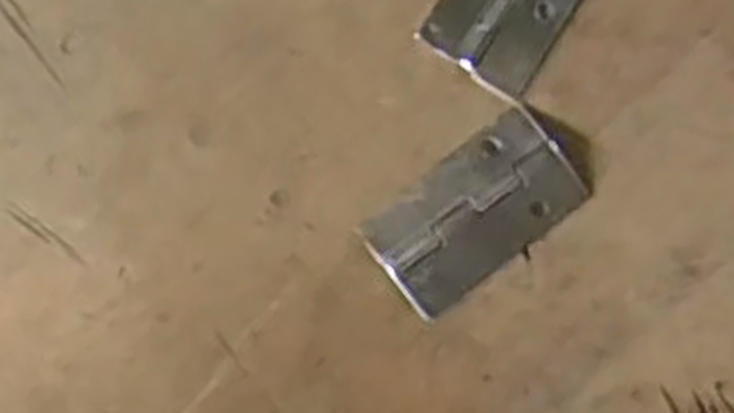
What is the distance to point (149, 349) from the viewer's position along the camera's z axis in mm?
300

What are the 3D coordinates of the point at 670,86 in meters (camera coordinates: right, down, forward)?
(0.076, -0.030, 0.306)

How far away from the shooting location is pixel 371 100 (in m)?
0.306

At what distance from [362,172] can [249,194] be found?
28mm

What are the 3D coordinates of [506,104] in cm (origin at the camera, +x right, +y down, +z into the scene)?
(3.4, -2.5, 30.4)

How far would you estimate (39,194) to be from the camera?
11.87 inches

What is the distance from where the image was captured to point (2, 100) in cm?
30.3

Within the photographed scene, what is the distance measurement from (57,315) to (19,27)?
0.237ft

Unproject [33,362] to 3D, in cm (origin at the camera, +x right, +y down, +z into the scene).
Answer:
(-8.2, 3.8, 29.9)

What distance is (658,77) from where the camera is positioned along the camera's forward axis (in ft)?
1.004

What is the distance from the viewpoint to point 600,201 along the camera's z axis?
0.305 m

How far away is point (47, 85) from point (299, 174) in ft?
0.218

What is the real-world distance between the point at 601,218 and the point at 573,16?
0.051 metres

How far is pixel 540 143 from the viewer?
0.992 ft

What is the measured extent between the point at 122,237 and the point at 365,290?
6.1 cm

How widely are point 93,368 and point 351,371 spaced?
64mm

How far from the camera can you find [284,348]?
0.301m

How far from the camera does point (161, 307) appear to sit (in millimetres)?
301
